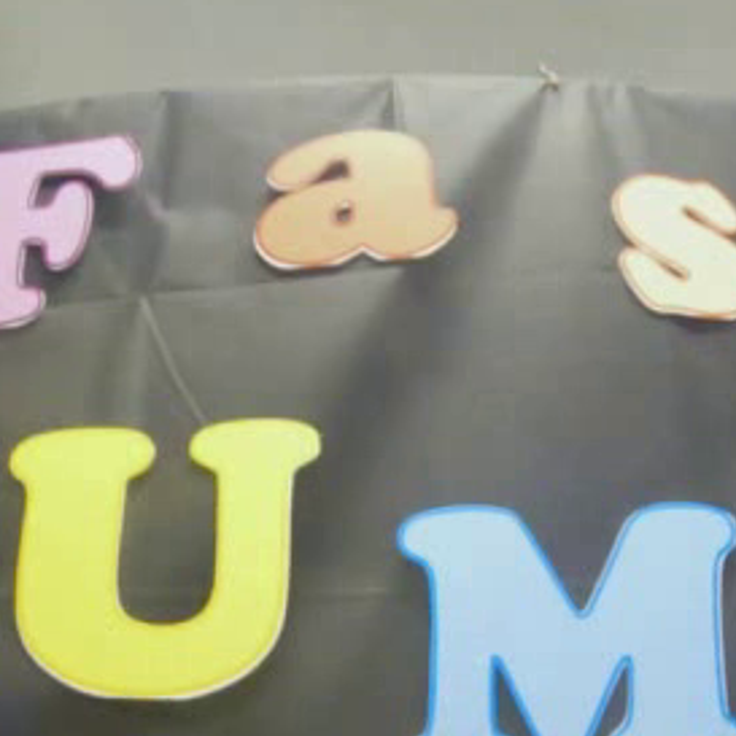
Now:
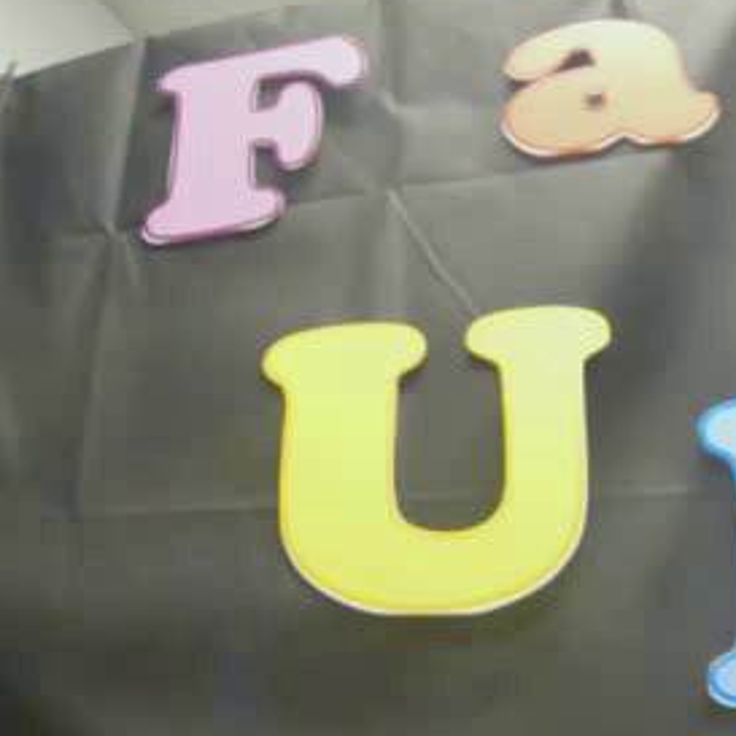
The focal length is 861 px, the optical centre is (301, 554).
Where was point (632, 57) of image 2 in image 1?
[385, 171]
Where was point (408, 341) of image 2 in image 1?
[139, 446]
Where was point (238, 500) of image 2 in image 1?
out of view
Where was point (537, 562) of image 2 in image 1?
[240, 655]
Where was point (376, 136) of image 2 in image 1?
[138, 240]
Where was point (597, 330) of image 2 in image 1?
[309, 443]
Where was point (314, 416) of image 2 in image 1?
[50, 513]
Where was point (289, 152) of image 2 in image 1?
[57, 252]
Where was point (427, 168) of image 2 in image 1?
[179, 275]
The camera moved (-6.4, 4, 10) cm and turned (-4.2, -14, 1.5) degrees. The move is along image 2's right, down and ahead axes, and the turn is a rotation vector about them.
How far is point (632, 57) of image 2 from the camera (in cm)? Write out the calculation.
Match in image 1: (385, 171)
Lens distortion: too large to triangulate
Depth ≈ 87.2 cm
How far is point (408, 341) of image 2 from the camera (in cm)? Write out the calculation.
Match in image 1: (139, 446)
Lens distortion: too large to triangulate
Depth ≈ 86.0 cm
